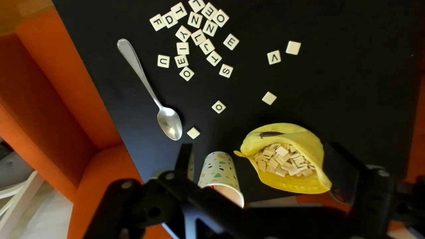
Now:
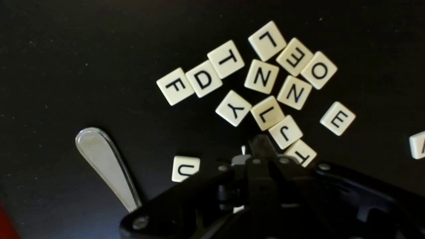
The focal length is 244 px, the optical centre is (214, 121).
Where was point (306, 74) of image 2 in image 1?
[214, 19]
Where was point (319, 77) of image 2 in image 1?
[220, 21]
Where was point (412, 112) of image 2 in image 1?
[267, 40]
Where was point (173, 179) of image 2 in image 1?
[158, 65]
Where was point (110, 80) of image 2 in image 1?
[130, 18]
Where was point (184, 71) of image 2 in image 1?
[161, 15]
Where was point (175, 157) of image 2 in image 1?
[158, 55]
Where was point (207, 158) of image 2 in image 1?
[172, 56]
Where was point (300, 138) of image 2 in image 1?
[213, 50]
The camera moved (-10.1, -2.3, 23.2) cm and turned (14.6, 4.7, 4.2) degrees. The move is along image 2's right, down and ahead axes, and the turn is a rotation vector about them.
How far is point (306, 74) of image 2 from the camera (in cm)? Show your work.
Same point in image 1: (214, 19)
Lens distortion: small
Without the rotation = (214, 19) rotated by (-14.6, -4.7, -4.2) degrees = (190, 87)
Parallax in x = 190 - 306 = -116 px
Pixels from centre = 190 - 214 = -24 px
Depth = (focal length * move right - pixels from centre * move ahead) / parallax = (244 * (-10.1) - (-24) * 23.2) / (-116) = (-2464.4 - (-556.8)) / (-116) = -1907.6 / (-116) = 16.4 cm
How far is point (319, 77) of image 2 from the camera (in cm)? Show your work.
Same point in image 1: (220, 21)
Lens distortion: small
Without the rotation = (220, 21) rotated by (-14.6, -4.7, -4.2) degrees = (195, 88)
Parallax in x = 195 - 319 = -124 px
Pixels from centre = 195 - 214 = -19 px
Depth = (focal length * move right - pixels from centre * move ahead) / parallax = (244 * (-10.1) - (-19) * 23.2) / (-124) = (-2464.4 - (-440.8)) / (-124) = -2023.6 / (-124) = 16.3 cm
